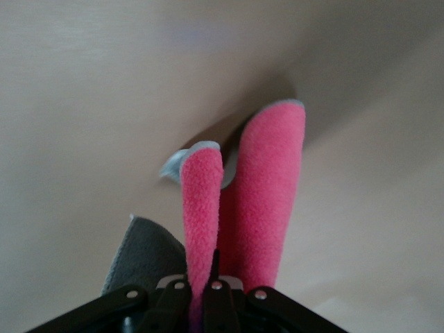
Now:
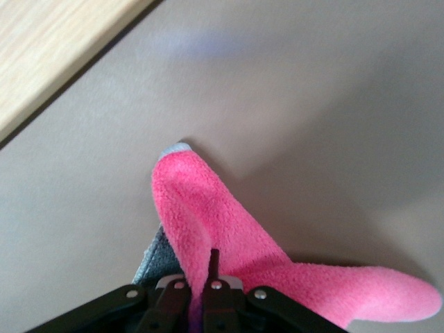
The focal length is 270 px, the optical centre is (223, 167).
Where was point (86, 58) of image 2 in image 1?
out of view
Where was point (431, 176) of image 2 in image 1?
out of view
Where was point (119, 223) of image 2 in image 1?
[111, 12]
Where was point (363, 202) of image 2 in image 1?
out of view
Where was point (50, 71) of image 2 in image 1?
out of view
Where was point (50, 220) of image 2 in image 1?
[40, 19]
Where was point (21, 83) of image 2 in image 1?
out of view
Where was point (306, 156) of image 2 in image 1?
out of view
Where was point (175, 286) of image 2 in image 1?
on the gripper
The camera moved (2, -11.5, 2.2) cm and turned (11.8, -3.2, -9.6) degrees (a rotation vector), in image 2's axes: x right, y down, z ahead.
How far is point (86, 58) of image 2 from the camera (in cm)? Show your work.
Same point in image 1: out of view, so can't triangulate
Depth by eye ≈ 14.0 cm
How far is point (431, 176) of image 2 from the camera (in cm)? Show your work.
Same point in image 1: out of view, so can't triangulate
Depth by eye ≈ 16.6 cm
